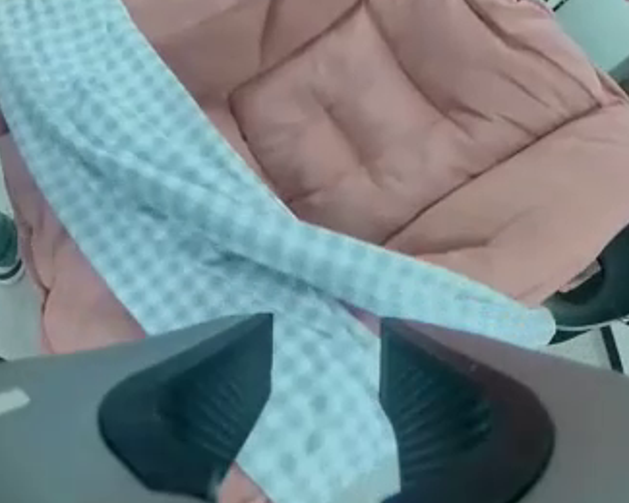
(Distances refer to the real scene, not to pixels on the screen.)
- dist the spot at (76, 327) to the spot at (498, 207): 0.497m
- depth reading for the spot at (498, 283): 0.262m
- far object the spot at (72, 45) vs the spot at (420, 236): The spot at (420, 236)
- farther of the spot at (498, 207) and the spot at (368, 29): The spot at (368, 29)
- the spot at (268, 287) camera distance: 0.269m
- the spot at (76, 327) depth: 0.288m
